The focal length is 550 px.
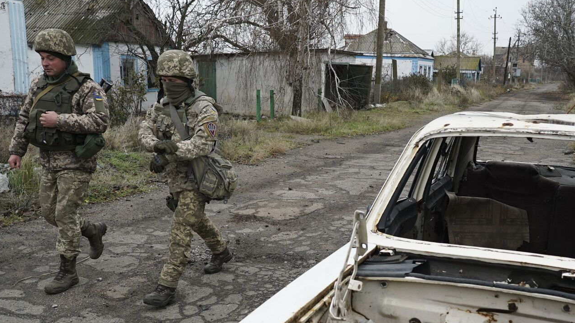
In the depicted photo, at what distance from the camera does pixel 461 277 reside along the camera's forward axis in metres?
2.09

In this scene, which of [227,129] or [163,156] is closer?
[163,156]

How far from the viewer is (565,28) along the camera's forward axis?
36.3 m

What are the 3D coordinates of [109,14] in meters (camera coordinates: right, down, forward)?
(-6.78, -5.61, 21.75)

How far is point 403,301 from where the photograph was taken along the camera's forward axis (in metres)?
2.09

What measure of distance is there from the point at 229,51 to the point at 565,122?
14.3 meters

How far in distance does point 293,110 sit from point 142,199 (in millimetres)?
9900

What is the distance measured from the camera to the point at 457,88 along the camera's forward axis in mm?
31610

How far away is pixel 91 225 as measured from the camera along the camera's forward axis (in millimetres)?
4298

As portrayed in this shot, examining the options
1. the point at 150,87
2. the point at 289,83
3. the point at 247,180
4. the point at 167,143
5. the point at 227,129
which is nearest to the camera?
the point at 167,143

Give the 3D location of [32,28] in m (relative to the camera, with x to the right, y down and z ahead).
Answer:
(-10.53, -5.49, 23.71)

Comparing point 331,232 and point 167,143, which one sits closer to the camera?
point 167,143

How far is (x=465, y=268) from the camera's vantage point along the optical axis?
2173 millimetres

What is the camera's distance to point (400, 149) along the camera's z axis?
39.7ft

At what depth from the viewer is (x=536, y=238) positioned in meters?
3.15

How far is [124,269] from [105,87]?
1540 mm

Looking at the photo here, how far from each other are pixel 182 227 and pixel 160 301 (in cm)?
52

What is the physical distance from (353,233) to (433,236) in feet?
4.09

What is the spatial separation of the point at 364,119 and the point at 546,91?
3743cm

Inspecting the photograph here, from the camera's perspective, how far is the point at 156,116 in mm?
3935

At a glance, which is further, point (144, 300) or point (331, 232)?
point (331, 232)

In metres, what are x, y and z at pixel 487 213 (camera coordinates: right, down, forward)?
(1.15, 0.30, 3.12)

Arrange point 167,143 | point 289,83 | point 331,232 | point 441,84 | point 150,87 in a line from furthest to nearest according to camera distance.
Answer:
point 441,84 → point 150,87 → point 289,83 → point 331,232 → point 167,143
